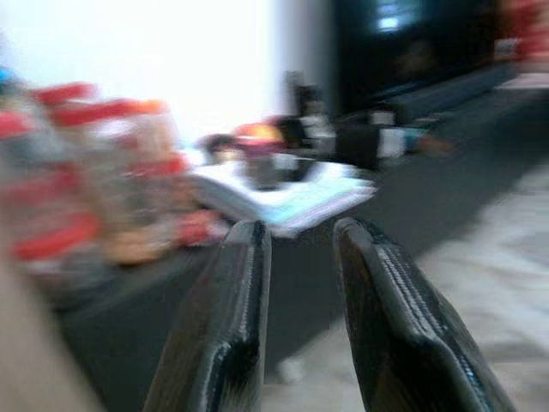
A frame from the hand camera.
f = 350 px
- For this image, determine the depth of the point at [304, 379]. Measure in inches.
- Roughly 36.0 inches
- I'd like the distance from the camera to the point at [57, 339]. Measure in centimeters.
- Roughly 45.8 centimeters
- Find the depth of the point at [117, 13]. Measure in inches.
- Roughly 30.2 inches
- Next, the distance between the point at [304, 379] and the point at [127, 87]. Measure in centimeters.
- Roughly 85.6 centimeters
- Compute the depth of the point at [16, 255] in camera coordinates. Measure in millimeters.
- Roughly 445 millimeters
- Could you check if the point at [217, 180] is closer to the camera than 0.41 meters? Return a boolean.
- False
